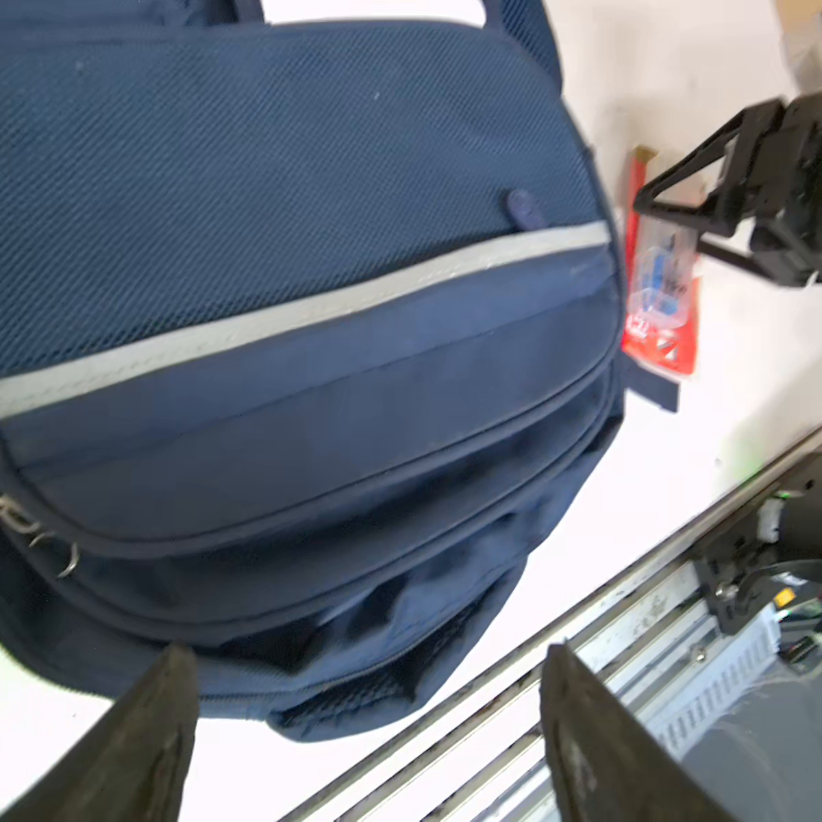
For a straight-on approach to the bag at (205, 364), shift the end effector 5 centimetres left and 4 centimetres up.
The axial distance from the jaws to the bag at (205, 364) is 6 centimetres.
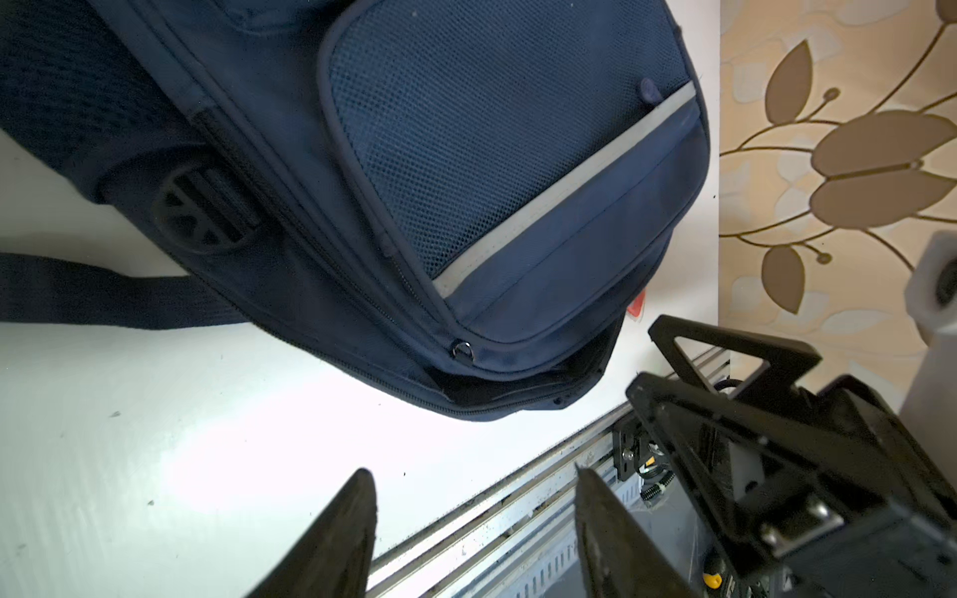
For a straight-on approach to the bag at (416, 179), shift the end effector 2 centimetres left and 7 centimetres up.
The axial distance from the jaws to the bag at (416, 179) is 8 centimetres.
